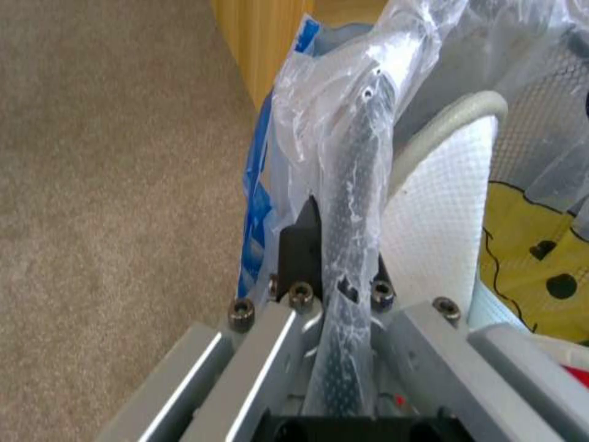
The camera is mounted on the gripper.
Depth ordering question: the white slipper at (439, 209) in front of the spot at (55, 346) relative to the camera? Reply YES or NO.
YES.
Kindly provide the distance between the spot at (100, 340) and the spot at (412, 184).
391 millimeters.
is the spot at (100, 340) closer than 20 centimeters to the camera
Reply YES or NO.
NO.
